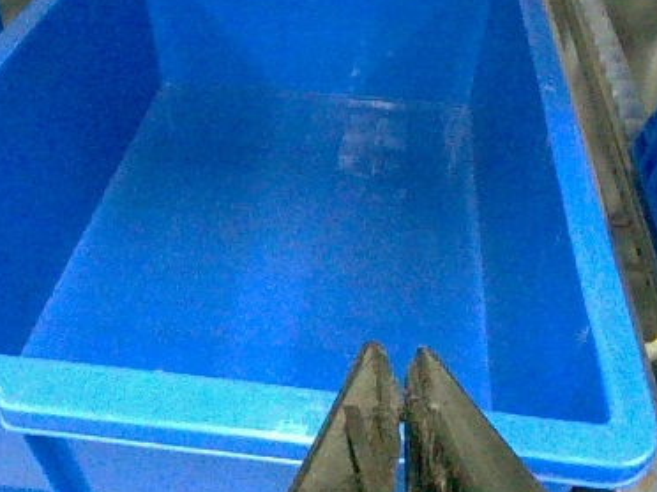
Estimate the real-world distance between pixel <437, 473> and pixel <126, 207>. I need it in centimetres. Round it. Say it as you would aloud.

Fifty-four centimetres.

Distance of pixel <2, 411> from the lens? I need it in centimetres. Round it. Say it as you would aloud.

Twenty-four centimetres.

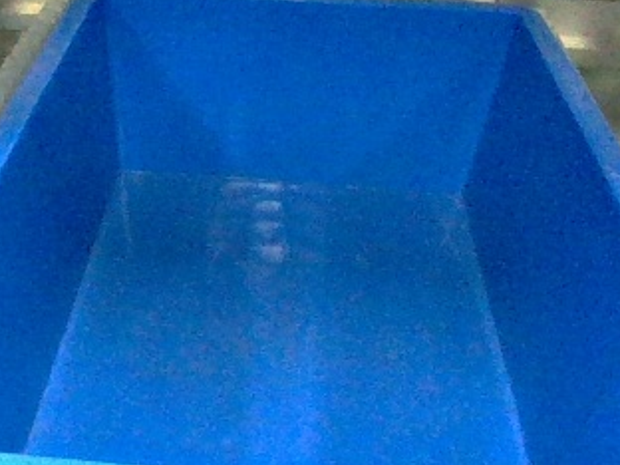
Estimate the real-world distance between pixel <593, 193> and pixel <529, 100>. I need it in centimetres. Round it. Say it as you would aloud.

Fifteen centimetres.

Distance of pixel <529, 100> from the lens? I need it in centimetres. Round it. Say it as you would aloud.

Sixty-one centimetres.

